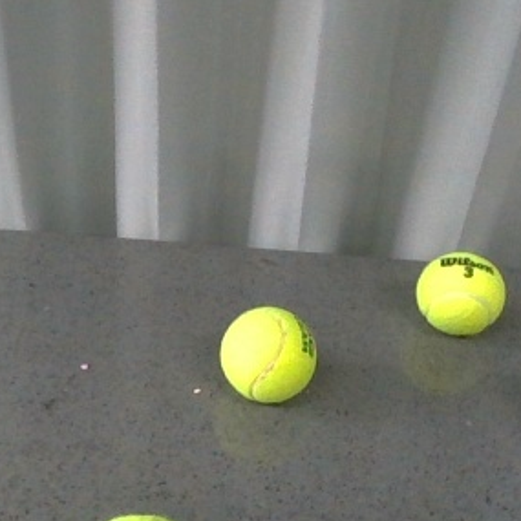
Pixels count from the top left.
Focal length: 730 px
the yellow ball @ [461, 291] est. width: 68 millimeters
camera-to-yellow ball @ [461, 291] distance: 580 millimeters
